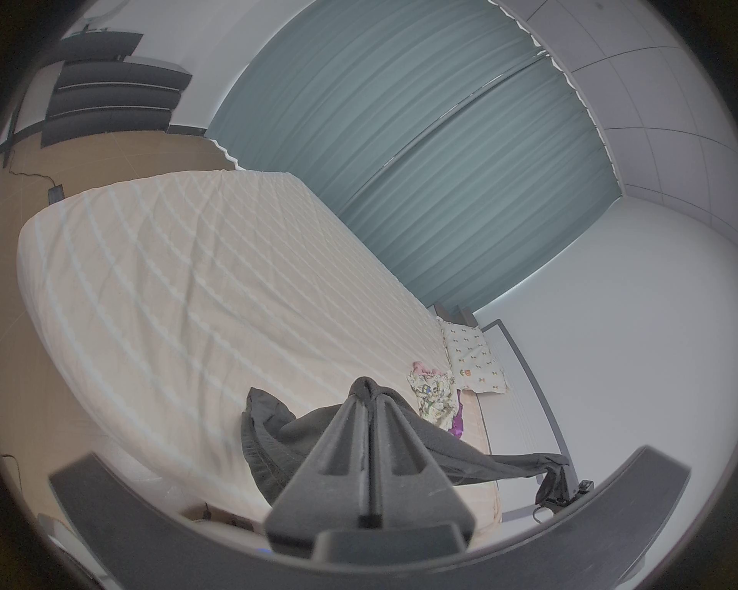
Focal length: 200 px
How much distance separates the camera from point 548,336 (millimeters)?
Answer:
1137mm.
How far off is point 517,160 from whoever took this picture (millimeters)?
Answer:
1201mm.
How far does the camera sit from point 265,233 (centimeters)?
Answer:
65.4cm.
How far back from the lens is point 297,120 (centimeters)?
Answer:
126.9cm.
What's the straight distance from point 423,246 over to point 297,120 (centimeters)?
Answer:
154.6cm.
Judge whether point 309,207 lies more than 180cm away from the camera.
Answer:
No.
